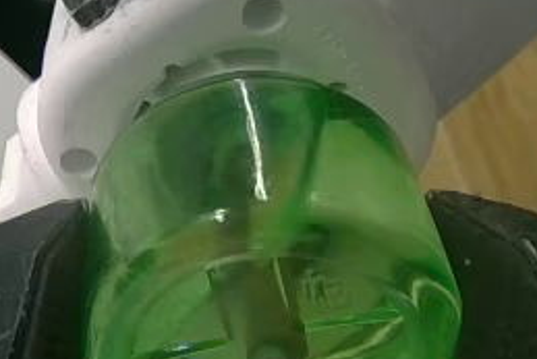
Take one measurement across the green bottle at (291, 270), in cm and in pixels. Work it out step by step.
Physical size ≈ 3.6 cm
Edges: (98, 260), (452, 279)
Size in the image = √((452 − 98)² + (279 − 260)²) = 355 px
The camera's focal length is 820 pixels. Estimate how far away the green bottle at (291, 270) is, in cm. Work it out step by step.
Distance = focal length × physical size / size in the image = 820 × 3.6 / 355 = 8.3 cm
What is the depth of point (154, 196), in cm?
9.2
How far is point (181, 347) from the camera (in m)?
0.086
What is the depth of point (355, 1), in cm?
10.0
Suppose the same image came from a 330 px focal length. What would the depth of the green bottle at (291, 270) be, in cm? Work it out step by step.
Distance = focal length × physical size / size in the image = 330 × 3.6 / 355 = 3.3 cm
